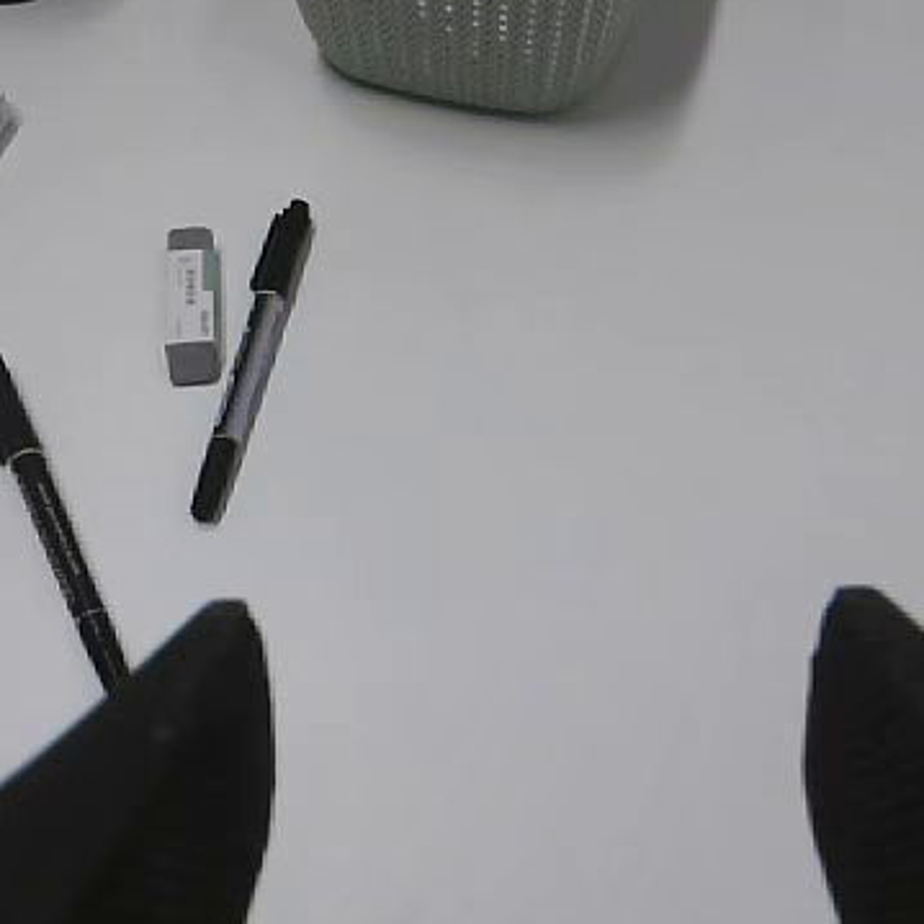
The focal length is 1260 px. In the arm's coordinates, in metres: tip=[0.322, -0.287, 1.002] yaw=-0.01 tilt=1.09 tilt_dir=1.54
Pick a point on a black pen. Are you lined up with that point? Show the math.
Black pen: pixel (3, 418)
Going straight down, the gripper lands: below the image
Error right in the image ≈ -0.155 m
Error up in the image ≈ 0.196 m
Image right, in the arm's axes = (cos(yaw), sin(yaw)) = (cos(-0.01), sin(-0.01)) = (1.000, -0.010)
Image up, in the arm's axes = (-sin(yaw), cos(yaw)) = (0.010, 1.000)
Move = error right × image right + error up × image up = -0.155 × (1.000, -0.010) + 0.196 × (0.010, 1.000) = (-0.153, 0.198) m
New position = tip + move = (0.322, -0.287) + (-0.153, 0.198) = (0.169, -0.089) m
Distance to move = √((-0.153)² + 0.198²) = 0.250 m
Lined up (within 0.02 m)? 0.250 ≥ 0.02, so no
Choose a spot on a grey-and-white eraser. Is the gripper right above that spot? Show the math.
Grey-and-white eraser: pixel (191, 335)
Going straight down, the gripper lands: below the image
Error right in the image ≈ -0.103 m
Error up in the image ≈ 0.231 m
Image right, in the arm's axes = (cos(yaw), sin(yaw)) = (cos(-0.01), sin(-0.01)) = (1.000, -0.010)
Image up, in the arm's axes = (-sin(yaw), cos(yaw)) = (0.010, 1.000)
Move = error right × image right + error up × image up = -0.103 × (1.000, -0.010) + 0.231 × (0.010, 1.000) = (-0.101, 0.232) m
New position = tip + move = (0.322, -0.287) + (-0.101, 0.232) = (0.221, -0.055) m
Distance to move = √((-0.101)² + 0.232²) = 0.253 m
Lined up (within 0.02 m)? 0.253 ≥ 0.02, so no
